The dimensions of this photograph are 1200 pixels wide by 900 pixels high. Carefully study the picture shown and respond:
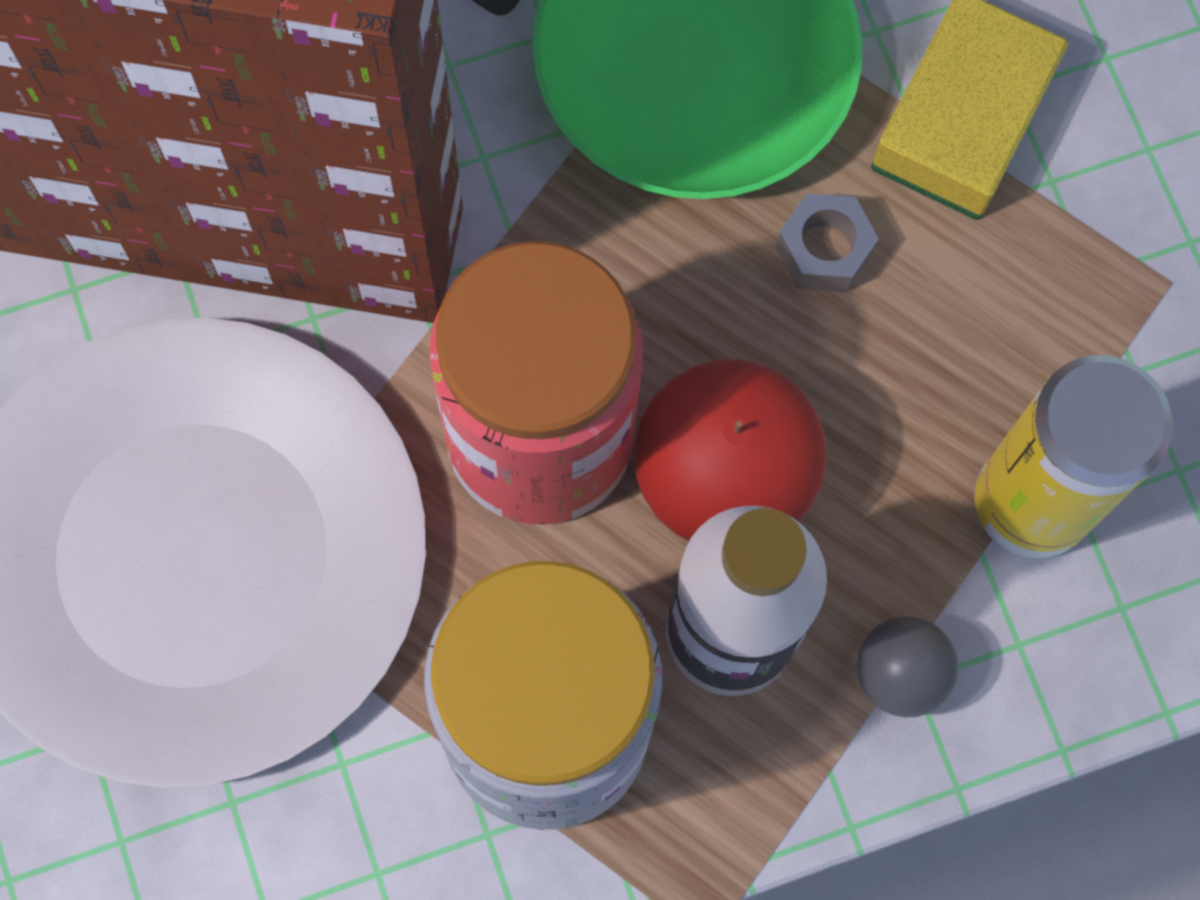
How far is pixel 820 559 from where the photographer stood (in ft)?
2.67

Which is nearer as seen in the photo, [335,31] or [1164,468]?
[335,31]

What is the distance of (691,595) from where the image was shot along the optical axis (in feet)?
2.65

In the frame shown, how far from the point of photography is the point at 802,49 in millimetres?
989

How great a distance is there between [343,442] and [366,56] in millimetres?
267

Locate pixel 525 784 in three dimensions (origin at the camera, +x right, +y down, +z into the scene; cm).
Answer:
(-2.7, 12.1, 76.8)

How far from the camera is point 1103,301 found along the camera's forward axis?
0.97 metres

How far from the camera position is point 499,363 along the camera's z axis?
803 mm

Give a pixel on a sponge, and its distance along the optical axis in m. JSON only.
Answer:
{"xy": [968, 105], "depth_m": 0.958}

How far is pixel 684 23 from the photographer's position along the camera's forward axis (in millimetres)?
997

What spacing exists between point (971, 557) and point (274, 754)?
31.4 centimetres

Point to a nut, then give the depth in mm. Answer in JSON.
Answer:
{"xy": [837, 218], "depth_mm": 964}

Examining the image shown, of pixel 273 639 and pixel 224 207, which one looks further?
pixel 273 639

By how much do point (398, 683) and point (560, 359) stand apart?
0.19m

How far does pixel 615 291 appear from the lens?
0.81m

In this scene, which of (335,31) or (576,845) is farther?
(576,845)

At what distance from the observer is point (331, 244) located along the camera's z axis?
0.88 metres

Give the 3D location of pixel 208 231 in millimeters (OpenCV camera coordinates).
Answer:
(-164, -92, 892)

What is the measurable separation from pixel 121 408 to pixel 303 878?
221 millimetres
